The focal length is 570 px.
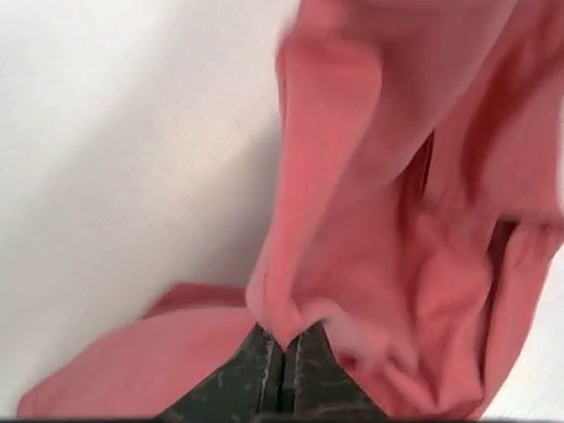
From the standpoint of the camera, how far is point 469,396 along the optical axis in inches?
14.08

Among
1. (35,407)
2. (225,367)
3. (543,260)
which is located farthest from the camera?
(543,260)

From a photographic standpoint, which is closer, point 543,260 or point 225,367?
point 225,367

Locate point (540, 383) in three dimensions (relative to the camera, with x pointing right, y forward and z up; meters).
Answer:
(0.185, 0.386, -0.123)

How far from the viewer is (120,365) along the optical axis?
33.2 cm

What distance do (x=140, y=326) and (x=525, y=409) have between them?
0.895 ft

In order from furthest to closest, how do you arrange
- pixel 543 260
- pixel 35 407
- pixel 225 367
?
pixel 543 260 > pixel 35 407 > pixel 225 367

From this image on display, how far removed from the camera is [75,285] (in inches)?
13.98

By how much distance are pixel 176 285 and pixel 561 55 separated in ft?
0.934

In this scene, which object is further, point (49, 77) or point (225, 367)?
point (49, 77)

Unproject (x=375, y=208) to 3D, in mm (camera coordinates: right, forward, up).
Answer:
(58, 347, 1)

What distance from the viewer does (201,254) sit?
14.30 inches

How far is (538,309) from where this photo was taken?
0.386 meters

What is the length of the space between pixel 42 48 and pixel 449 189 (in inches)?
10.44

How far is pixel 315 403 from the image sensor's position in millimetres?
84

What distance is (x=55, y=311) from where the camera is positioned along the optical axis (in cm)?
35.4

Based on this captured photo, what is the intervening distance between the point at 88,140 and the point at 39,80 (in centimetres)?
4.5

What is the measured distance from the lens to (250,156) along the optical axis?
367 millimetres

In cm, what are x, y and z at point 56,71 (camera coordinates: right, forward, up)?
(-13.5, 35.6, 8.3)

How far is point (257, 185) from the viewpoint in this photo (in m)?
0.368

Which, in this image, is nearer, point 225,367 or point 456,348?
point 225,367

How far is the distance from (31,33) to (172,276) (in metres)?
0.167

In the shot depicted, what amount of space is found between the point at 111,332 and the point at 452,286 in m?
0.218
